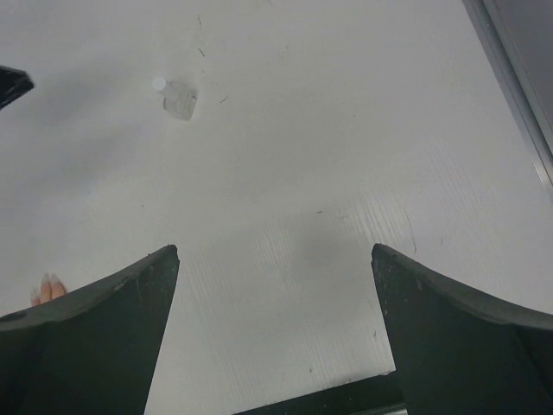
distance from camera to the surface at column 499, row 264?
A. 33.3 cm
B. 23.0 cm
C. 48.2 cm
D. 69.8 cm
A
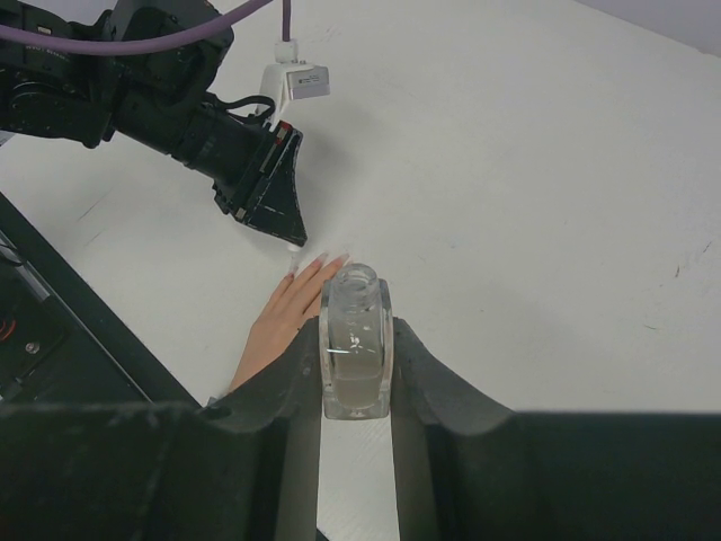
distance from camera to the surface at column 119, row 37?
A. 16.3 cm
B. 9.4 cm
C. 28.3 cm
C
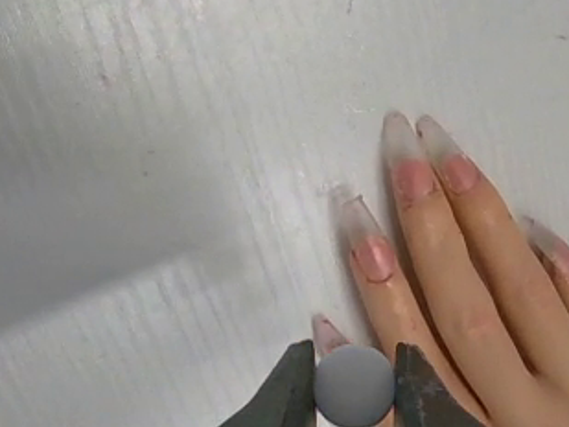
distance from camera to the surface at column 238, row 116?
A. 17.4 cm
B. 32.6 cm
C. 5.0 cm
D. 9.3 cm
A
